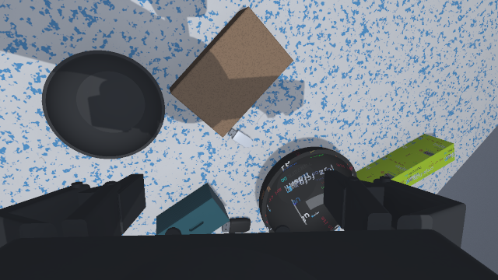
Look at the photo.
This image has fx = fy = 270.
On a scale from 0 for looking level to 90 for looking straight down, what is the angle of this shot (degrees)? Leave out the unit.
65
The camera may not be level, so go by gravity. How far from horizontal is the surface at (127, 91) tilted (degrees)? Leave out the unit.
0
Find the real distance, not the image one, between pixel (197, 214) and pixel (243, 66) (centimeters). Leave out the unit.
15.7
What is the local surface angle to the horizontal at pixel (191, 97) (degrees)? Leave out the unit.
0
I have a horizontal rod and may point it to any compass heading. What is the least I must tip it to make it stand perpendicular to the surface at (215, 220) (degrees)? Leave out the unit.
90
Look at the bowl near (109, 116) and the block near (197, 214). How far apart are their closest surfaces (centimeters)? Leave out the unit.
8.1
